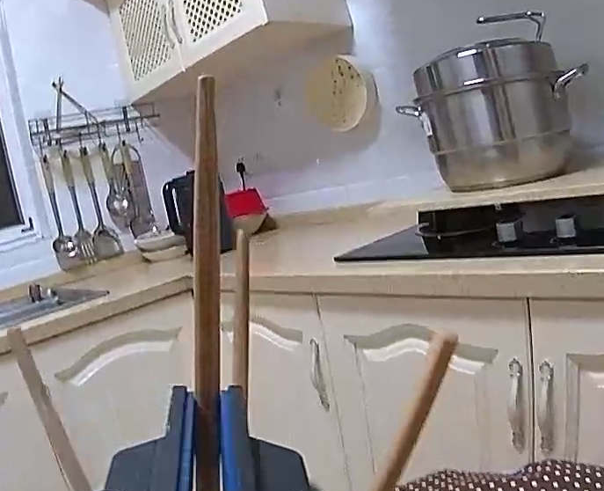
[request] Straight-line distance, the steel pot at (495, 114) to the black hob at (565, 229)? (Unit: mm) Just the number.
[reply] 214
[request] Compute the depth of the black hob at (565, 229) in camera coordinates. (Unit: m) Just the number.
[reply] 0.629
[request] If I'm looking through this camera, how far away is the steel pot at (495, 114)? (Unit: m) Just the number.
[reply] 0.754
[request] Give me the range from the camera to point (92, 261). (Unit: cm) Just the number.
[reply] 151.1
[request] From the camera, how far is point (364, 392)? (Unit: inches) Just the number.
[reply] 31.4
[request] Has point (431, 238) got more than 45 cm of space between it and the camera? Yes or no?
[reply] yes
